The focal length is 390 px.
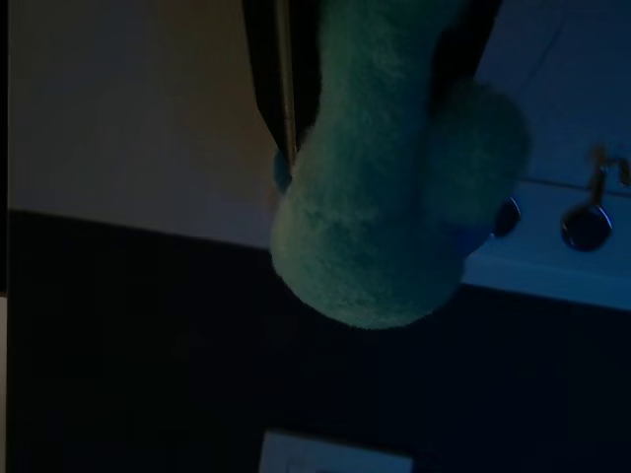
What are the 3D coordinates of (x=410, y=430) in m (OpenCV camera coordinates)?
(0.063, 0.124, 0.256)

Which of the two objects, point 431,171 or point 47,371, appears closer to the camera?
point 431,171

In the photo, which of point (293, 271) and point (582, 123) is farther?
point (582, 123)

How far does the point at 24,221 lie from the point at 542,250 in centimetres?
33.1

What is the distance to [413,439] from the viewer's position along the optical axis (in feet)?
0.843

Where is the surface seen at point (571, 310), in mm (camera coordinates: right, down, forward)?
(153, 41, 232)

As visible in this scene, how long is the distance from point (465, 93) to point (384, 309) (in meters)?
0.040

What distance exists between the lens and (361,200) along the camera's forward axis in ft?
0.207

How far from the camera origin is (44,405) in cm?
28.3

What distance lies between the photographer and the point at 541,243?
0.227 meters

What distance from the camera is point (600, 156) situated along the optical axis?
206 millimetres

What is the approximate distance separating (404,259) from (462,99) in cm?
2.8

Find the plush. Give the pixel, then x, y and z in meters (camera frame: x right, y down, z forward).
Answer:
[395,197], at (0.013, -0.007, 0.064)

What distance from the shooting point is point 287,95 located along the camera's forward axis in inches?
2.73

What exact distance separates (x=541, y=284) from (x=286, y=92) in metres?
0.220

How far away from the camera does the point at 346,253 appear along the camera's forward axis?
0.221 ft

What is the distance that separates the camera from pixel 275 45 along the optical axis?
65 millimetres
